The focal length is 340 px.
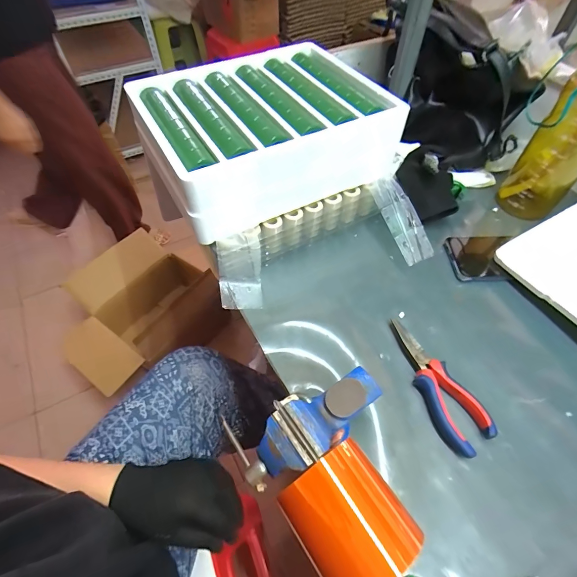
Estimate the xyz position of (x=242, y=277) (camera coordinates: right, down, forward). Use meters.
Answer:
(-0.063, -0.016, 0.462)

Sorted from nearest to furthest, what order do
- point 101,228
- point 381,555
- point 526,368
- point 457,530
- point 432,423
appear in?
point 381,555 → point 457,530 → point 432,423 → point 526,368 → point 101,228

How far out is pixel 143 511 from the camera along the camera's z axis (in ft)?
1.192

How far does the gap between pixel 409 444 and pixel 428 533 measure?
0.075 metres

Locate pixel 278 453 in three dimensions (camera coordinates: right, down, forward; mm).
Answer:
(-8, 136, 275)

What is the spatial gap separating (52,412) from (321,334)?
105.8cm

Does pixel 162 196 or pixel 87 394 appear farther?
pixel 87 394

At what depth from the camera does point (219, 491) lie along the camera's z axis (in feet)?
1.311

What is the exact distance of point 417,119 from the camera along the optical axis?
0.567 m

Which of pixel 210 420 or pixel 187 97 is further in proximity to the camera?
pixel 210 420

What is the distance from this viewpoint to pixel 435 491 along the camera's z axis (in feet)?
1.073

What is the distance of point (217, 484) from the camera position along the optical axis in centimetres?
40.6

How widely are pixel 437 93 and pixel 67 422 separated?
4.178 ft

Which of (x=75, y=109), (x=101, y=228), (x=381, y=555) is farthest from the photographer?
(x=101, y=228)

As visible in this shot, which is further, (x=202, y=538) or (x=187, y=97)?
(x=187, y=97)

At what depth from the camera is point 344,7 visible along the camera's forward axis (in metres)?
1.542

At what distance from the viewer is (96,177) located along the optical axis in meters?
1.192

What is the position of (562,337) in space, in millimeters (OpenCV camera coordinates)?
(337, 60, 413)

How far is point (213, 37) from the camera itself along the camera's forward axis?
1631 millimetres

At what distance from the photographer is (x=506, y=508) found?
12.60 inches

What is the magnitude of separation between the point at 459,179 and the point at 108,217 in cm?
131.8

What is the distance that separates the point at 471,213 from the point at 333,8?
1446mm

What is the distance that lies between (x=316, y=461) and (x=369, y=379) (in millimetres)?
97
